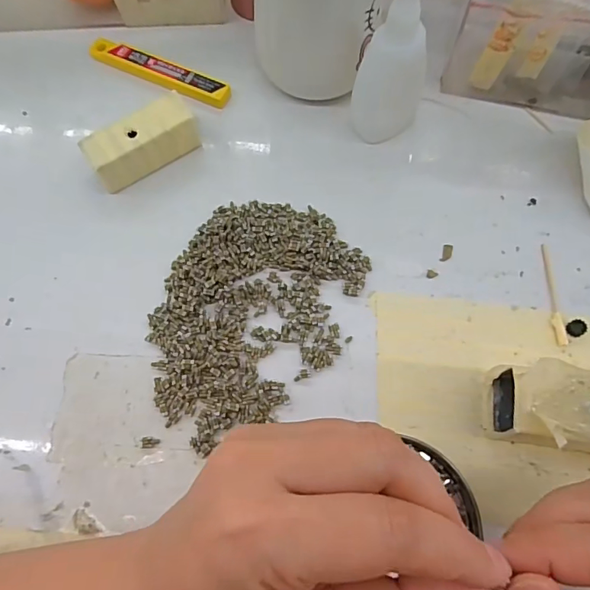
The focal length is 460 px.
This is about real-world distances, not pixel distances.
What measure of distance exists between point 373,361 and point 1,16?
13.97 inches

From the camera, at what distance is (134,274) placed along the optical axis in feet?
0.866

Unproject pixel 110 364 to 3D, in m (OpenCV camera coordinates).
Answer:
(-0.098, 0.037, 0.247)

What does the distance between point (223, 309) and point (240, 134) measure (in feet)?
0.398

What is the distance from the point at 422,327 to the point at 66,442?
193mm

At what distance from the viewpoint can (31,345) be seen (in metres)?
0.251

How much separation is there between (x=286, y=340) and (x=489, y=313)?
112 mm

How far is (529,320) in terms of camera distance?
0.251 metres

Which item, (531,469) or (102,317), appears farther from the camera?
(102,317)

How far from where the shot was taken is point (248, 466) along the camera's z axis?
13.2 centimetres

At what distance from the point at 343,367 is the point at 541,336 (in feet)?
0.352

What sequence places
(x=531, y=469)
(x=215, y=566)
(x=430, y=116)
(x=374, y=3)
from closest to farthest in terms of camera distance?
(x=215, y=566), (x=531, y=469), (x=374, y=3), (x=430, y=116)

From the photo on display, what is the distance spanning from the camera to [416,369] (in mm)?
243

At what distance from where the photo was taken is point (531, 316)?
0.252 m

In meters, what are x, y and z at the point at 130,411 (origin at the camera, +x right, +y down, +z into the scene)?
(-0.084, 0.060, 0.237)

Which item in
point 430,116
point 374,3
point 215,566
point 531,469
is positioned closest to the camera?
point 215,566

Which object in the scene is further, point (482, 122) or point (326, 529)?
point (482, 122)

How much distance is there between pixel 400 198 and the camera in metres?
0.279

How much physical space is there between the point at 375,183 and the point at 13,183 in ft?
0.745

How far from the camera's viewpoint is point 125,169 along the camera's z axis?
0.882 feet

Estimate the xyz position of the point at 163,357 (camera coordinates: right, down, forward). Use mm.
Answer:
(-69, 33, 245)

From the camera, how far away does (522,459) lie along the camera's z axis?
226mm

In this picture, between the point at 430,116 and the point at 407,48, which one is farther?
the point at 430,116
